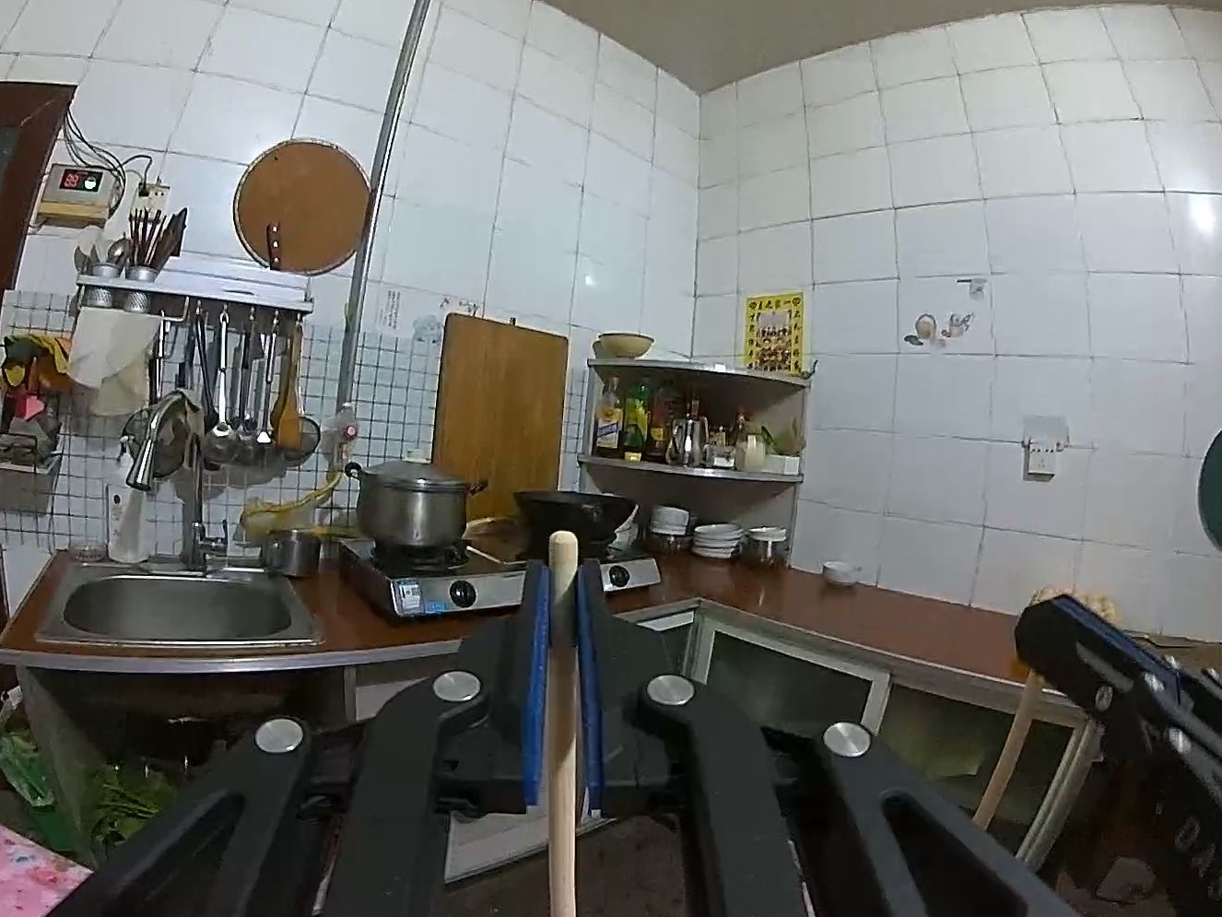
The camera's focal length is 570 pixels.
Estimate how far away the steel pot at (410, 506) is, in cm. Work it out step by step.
True size ≈ 18.2 cm
Edge pixels: (416, 463), (416, 549)
Size in pixels = 549 - 463 = 86 px
Depth = focal length * true size / size in pixels = 570 * 18.2 / 86 = 120.6 cm
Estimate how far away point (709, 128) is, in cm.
219.1
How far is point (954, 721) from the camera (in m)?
0.885
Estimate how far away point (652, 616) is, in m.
1.303
